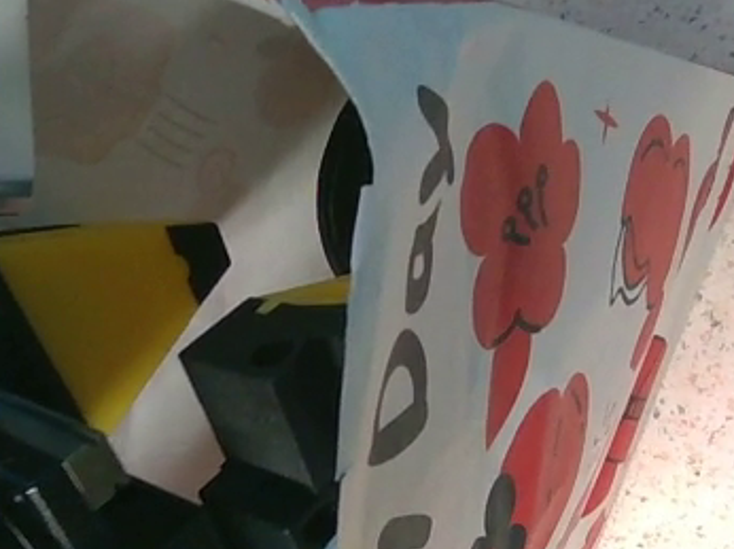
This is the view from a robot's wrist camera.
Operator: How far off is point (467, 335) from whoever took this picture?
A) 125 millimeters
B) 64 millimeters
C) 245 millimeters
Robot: A
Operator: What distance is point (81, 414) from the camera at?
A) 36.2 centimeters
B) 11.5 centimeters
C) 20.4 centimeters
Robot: C
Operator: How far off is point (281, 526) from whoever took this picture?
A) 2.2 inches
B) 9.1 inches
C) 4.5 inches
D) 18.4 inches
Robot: C
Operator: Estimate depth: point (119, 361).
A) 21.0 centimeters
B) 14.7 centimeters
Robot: A
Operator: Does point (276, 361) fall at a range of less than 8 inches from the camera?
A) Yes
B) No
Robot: A
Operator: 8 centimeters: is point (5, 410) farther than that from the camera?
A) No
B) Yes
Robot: B
